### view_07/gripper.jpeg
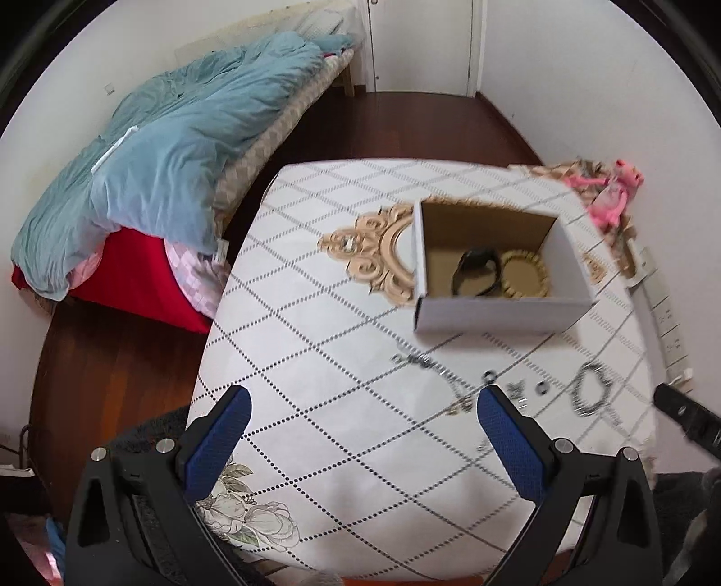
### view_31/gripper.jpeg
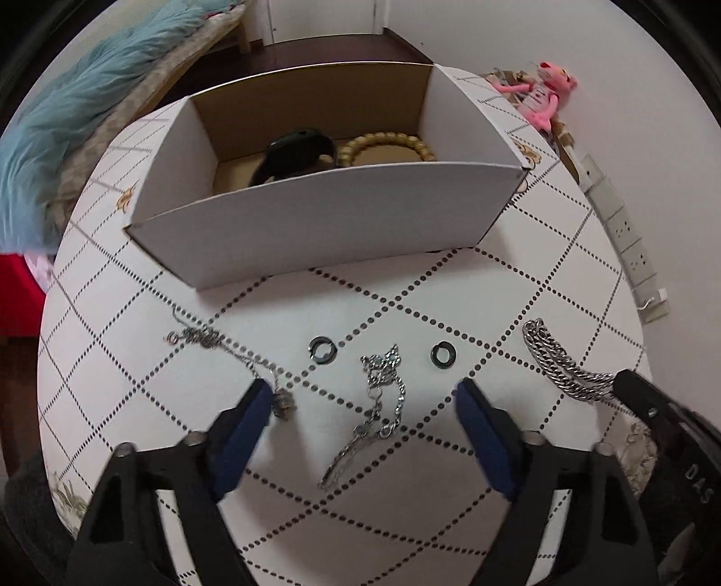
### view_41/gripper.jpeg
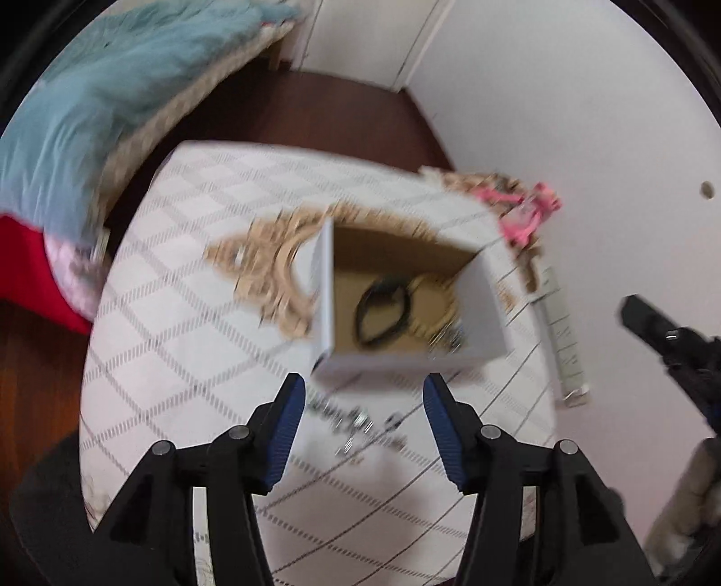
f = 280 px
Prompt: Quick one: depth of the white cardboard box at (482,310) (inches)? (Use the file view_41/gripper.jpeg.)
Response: Around 11.0 in.

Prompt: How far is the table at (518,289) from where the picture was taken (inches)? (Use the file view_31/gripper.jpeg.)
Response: I'd estimate 6.1 in.

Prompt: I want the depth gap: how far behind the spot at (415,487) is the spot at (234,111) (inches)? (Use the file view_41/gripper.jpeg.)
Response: by 33.5 in

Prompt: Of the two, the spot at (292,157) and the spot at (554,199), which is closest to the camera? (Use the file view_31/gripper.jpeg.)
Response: The spot at (292,157) is closer.

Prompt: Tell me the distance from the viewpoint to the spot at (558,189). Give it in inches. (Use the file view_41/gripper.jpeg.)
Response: Somewhere near 26.9 in.

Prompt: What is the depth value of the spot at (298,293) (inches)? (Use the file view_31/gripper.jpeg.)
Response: Maybe 5.8 in.

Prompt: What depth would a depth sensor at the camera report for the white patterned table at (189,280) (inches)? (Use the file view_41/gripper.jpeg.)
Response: Somewhere near 9.2 in.

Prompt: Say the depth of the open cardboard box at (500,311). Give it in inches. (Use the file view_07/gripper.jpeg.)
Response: Approximately 8.7 in.

